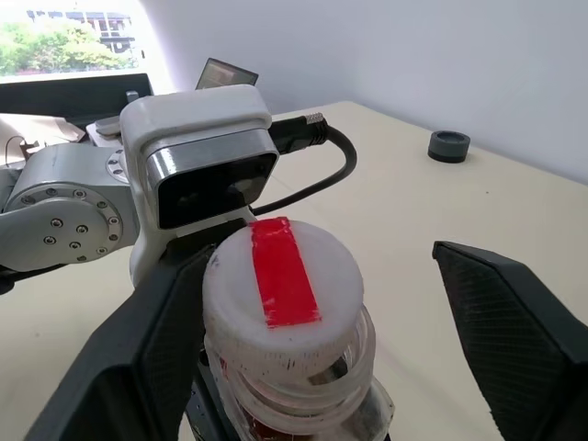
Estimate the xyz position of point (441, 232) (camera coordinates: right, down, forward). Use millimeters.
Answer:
(184, 15, 433)

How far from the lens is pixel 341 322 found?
8.0cm

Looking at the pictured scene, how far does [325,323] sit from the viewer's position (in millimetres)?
79

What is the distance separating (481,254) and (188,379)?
2.78 inches

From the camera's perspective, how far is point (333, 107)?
2.850 ft

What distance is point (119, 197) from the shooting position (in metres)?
0.205

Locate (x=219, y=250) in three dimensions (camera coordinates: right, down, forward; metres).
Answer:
(-0.017, 0.008, 0.091)

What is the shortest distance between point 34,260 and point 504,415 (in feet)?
0.756

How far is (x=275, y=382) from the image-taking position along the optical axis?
0.081 metres

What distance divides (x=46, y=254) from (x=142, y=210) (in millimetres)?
108

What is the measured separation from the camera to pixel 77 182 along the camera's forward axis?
19.4 centimetres

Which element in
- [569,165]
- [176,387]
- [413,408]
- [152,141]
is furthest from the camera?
[569,165]

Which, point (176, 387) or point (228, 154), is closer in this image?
point (176, 387)

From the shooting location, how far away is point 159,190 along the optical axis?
4.25 inches

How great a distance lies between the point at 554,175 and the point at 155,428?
68.9cm

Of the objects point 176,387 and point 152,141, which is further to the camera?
point 152,141

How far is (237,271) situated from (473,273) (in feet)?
0.181

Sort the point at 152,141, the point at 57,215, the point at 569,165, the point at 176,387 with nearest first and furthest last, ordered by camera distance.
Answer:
1. the point at 176,387
2. the point at 152,141
3. the point at 57,215
4. the point at 569,165

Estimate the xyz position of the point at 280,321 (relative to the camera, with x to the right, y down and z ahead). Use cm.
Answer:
(-0.2, 2.2, 7.8)

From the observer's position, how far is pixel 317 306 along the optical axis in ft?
0.267

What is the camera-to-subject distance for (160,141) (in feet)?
0.353

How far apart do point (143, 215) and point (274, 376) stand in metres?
0.090

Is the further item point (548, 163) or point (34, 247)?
point (548, 163)
